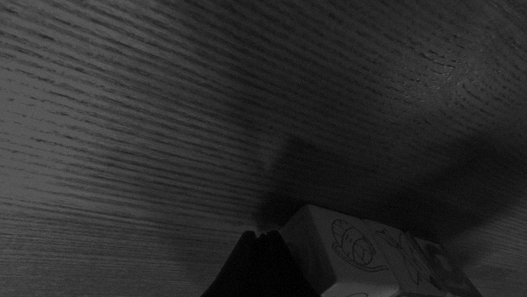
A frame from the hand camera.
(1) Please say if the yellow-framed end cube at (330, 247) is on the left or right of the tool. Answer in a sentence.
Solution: For alignment with the yellow-framed end cube at (330, 247), the direction of travel is right.
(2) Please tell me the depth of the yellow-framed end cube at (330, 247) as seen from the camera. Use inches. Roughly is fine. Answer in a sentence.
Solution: The distance between the lens and the yellow-framed end cube at (330, 247) is 3 in.
